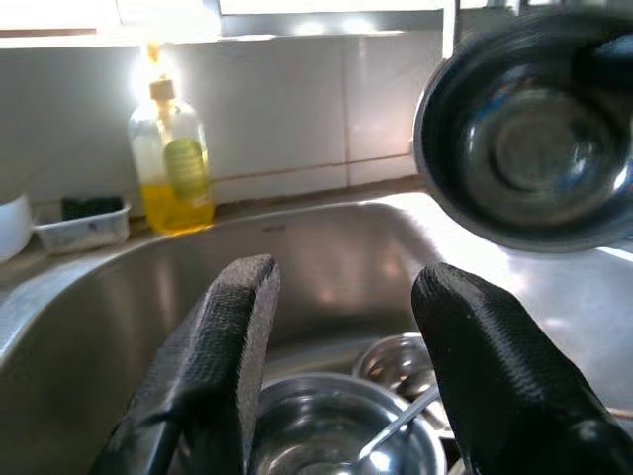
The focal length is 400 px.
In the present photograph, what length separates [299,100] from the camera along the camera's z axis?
1.656 ft

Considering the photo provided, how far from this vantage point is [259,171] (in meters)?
0.517

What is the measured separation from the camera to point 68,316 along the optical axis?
0.322m

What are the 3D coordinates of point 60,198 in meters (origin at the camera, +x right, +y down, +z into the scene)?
(-0.294, -0.044, 0.452)

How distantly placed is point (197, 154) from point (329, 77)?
0.201 m

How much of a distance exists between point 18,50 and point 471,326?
0.510 meters

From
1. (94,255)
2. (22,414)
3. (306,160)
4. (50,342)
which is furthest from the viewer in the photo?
(306,160)

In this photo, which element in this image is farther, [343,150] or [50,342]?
[343,150]

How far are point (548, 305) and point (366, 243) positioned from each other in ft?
0.687

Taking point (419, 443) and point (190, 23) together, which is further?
point (190, 23)

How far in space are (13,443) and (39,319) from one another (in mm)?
90

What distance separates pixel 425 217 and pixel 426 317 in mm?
404

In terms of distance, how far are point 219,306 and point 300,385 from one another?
33.2cm

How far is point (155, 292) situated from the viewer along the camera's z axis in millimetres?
412

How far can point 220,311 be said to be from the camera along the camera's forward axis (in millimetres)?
67

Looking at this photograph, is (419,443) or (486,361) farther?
(419,443)

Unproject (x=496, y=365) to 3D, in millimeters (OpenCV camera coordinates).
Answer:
(28, 20, 63)

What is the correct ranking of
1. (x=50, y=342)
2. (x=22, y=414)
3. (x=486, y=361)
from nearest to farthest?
(x=486, y=361) → (x=22, y=414) → (x=50, y=342)

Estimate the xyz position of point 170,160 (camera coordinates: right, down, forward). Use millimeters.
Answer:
(-154, -78, 411)

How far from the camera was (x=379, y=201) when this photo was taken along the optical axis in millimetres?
510

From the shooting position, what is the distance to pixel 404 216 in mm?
493

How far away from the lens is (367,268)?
51.6 centimetres

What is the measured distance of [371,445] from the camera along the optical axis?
33.8 cm
